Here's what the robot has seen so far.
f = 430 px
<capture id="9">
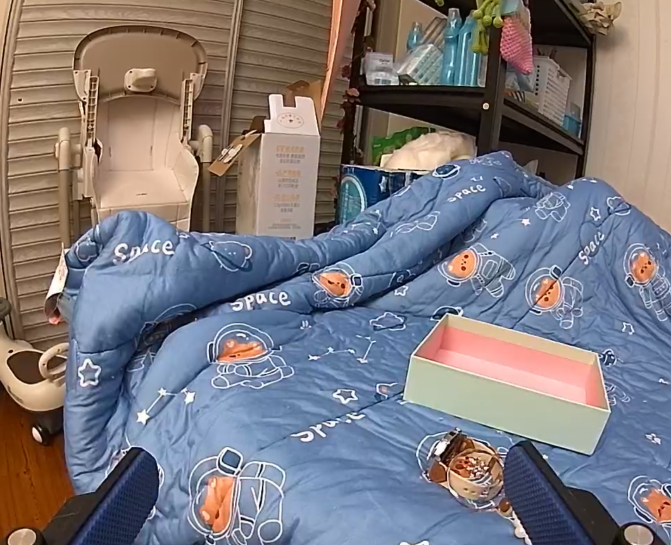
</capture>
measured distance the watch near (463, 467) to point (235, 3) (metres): 1.79
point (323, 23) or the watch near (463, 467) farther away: point (323, 23)
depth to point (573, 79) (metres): 1.38
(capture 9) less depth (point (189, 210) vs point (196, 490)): point (196, 490)
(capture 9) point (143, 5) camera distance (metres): 1.25
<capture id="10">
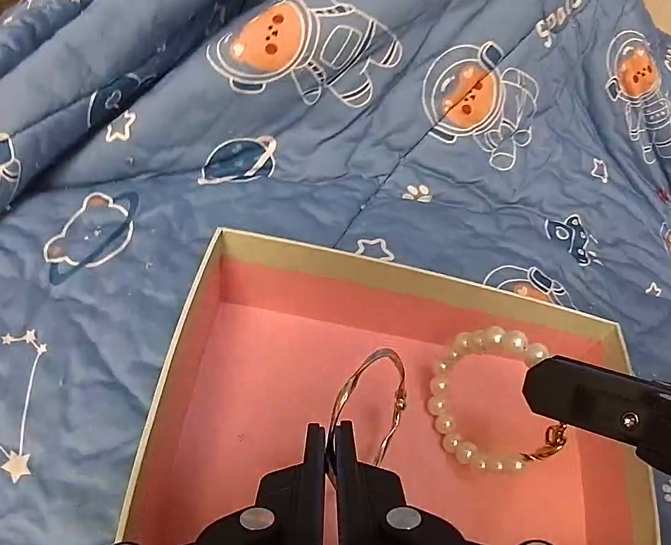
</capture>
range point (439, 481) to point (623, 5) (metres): 0.41
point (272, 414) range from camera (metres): 0.17
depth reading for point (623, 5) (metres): 0.27
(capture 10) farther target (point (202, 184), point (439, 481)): point (202, 184)
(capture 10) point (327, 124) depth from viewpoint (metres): 0.27
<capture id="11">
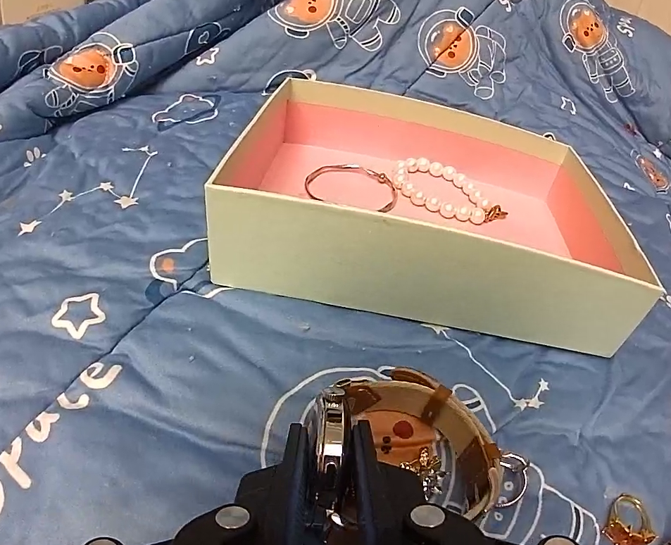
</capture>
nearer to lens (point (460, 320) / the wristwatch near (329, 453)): wristwatch near (329, 453)
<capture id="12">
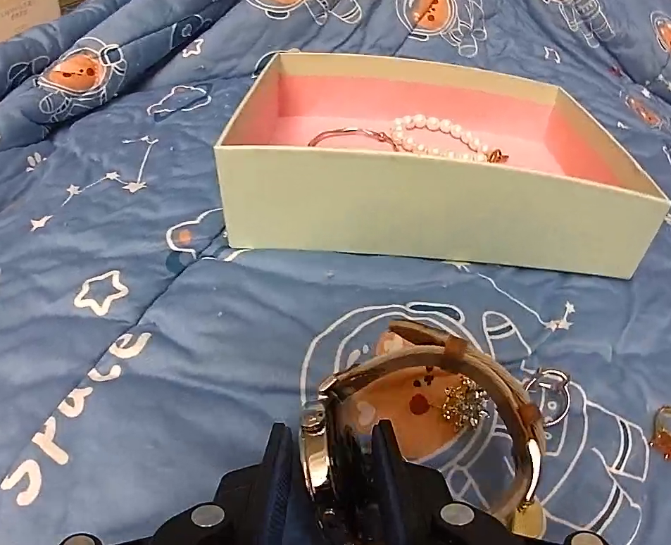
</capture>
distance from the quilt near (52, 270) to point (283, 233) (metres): 0.10
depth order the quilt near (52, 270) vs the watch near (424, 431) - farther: quilt
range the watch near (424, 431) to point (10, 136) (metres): 0.30
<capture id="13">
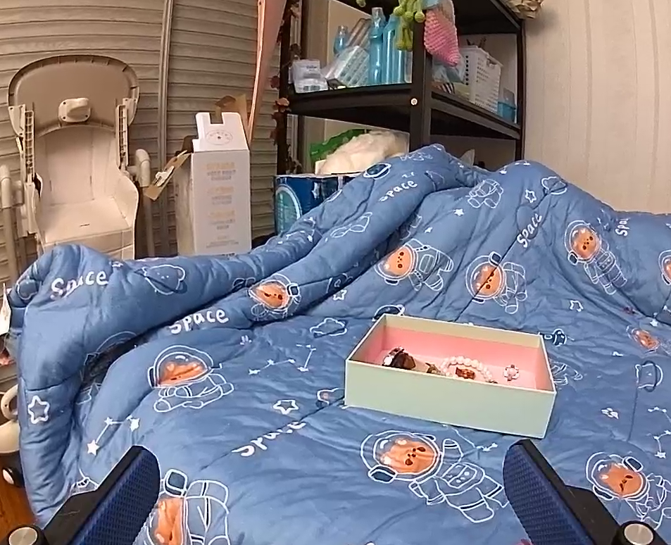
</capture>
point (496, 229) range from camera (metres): 0.65
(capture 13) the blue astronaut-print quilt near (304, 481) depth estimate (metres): 0.28
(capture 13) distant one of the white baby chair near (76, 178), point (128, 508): white baby chair near (76, 178)
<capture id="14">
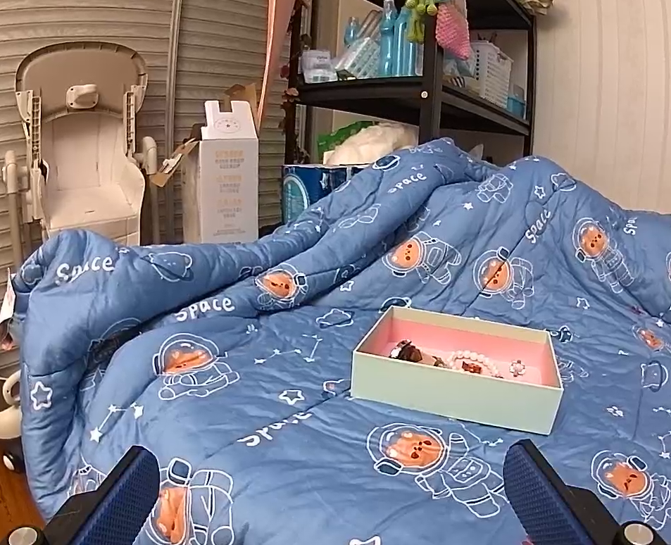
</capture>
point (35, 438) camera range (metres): 0.33
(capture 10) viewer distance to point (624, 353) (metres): 0.17
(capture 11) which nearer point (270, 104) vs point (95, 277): point (95, 277)
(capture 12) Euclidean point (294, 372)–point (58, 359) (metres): 0.08
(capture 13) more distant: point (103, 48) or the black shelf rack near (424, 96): point (103, 48)
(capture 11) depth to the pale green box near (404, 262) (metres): 0.16
